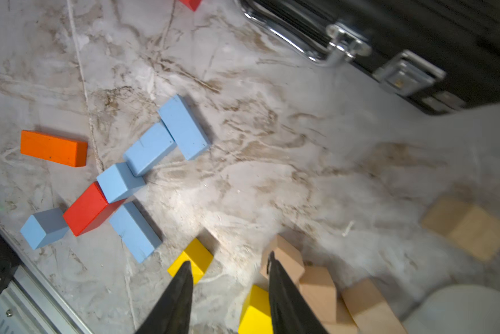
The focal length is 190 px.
Q1. Suppose the image is mirrored top-to-bottom; is the orange bar then positioned higher in it than the cube near <44, 228>?
A1. no

Q2. If you numbered the cube near <44, 228> and the small matte light-blue block near <184, 128> from right to left, which would get number 1: the cube near <44, 228> or the small matte light-blue block near <184, 128>?
A2. the small matte light-blue block

Q3. In this photo, which way should my eyes move to go from the cube near <44, 228> to the small matte light-blue block near <184, 128>, left or right?
A3. right

Q4. If the items were numbered upward starting from the bottom of the picture, which of the cube near <44, 228> or the small matte light-blue block near <184, 128> gets the larger number?
A4. the small matte light-blue block

Q5. With the picture turned half a revolution, where would the gripper lie relative to the orange bar, right or left?
A5. left

Q6. Sideways bump of the orange bar with the gripper: trailing edge is left or right, camera view?
A6. right

